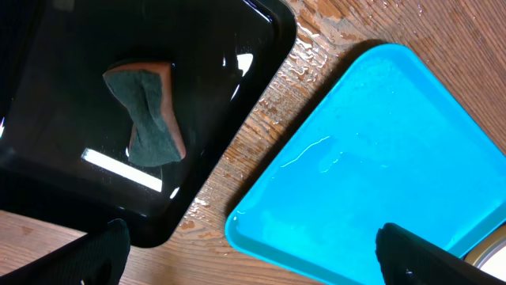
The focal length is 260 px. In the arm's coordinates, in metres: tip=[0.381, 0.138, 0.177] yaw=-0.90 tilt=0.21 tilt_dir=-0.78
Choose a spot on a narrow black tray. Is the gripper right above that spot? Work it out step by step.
Narrow black tray: at (229, 87)
Going straight down, the gripper lands at: (217, 102)
Gap right in the picture ≈ 0.012 m
Gap up in the picture ≈ 0.015 m
Picture right, in the arm's axes = (cos(yaw), sin(yaw)) = (cos(-0.90), sin(-0.90)) = (0.622, -0.783)
Picture up, in the arm's axes = (-sin(yaw), cos(yaw)) = (0.783, 0.622)
Move = gap right × picture right + gap up × picture up = 0.012 × (0.622, -0.783) + 0.015 × (0.783, 0.622) = (0.019, 0.000) m
Target = tip + move = (0.381, 0.138) + (0.019, 0.000) = (0.400, 0.138) m
Distance to move = √(0.019² + 0.000²) = 0.019 m
Lined up (within 0.02 m)? 0.019 < 0.02, so yes
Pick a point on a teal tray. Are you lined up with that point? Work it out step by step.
Teal tray: at (379, 158)
Going straight down, the gripper lands at: (217, 102)
Gap right in the picture ≈ 0.200 m
Gap up in the picture ≈ -0.082 m
Picture right, in the arm's axes = (cos(yaw), sin(yaw)) = (cos(-0.90), sin(-0.90)) = (0.622, -0.783)
Picture up, in the arm's axes = (-sin(yaw), cos(yaw)) = (0.783, 0.622)
Move = gap right × picture right + gap up × picture up = 0.200 × (0.622, -0.783) + (-0.082) × (0.783, 0.622) = (0.060, -0.208) m
Target = tip + move = (0.381, 0.138) + (0.060, -0.208) = (0.441, -0.070) m
Distance to move = √(0.060² + (-0.208)²) = 0.216 m
Lined up (within 0.02 m)? 0.216 ≥ 0.02, so no
